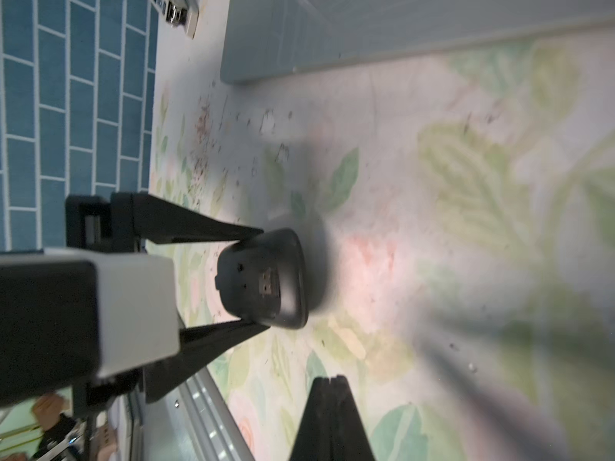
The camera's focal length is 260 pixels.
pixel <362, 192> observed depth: 0.137 metres
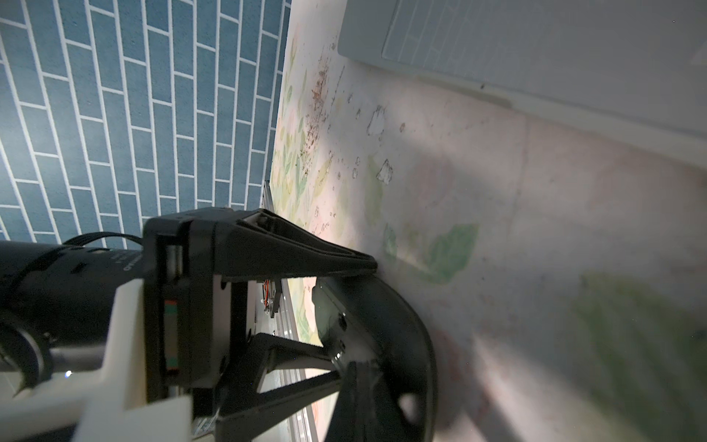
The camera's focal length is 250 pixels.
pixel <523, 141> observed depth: 0.078 metres
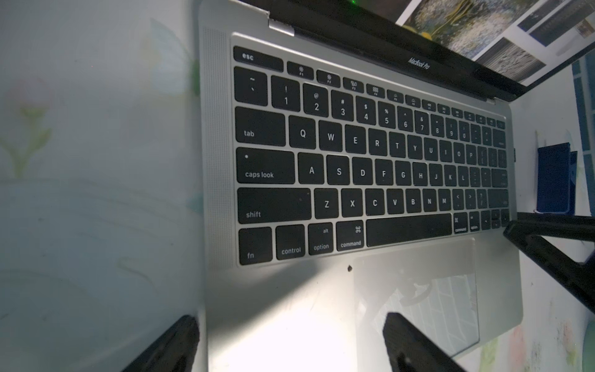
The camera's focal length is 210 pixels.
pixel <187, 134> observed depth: 0.098 metres
